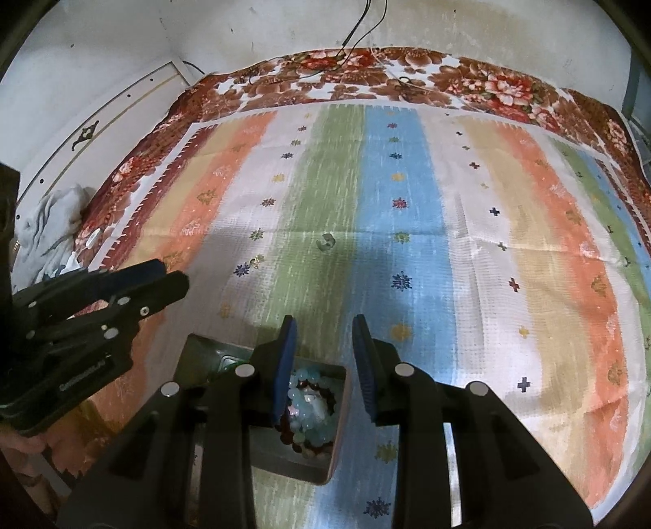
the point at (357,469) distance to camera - 16.3 cm
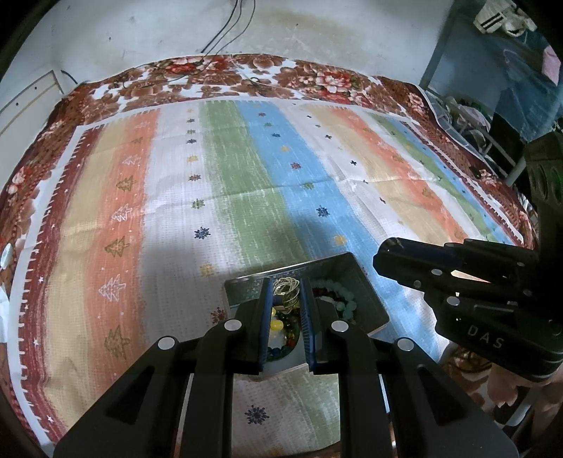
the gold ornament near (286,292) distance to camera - 12.6 cm
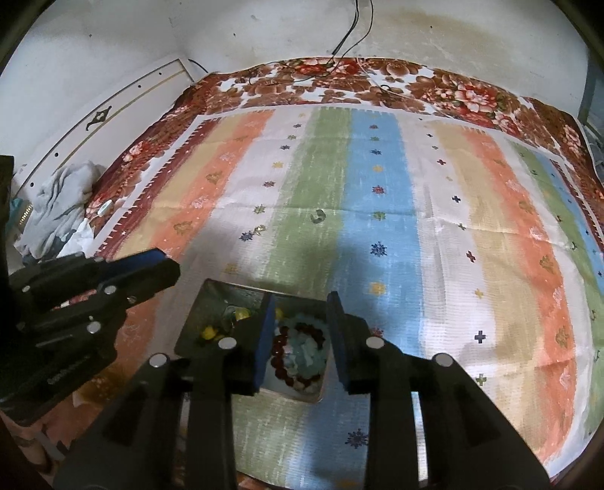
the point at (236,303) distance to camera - 26.6 cm
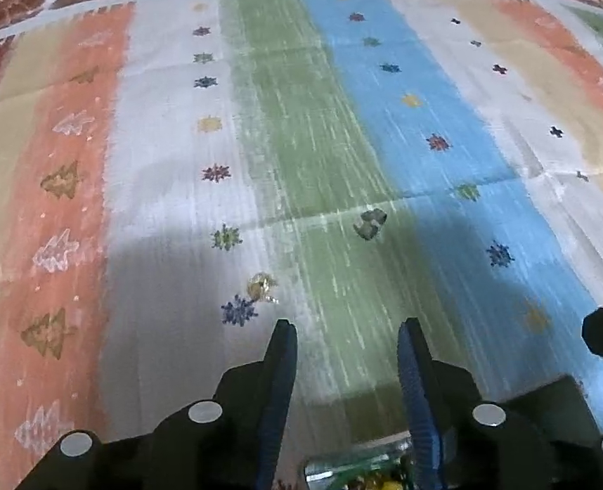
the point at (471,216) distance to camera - 31.7 cm
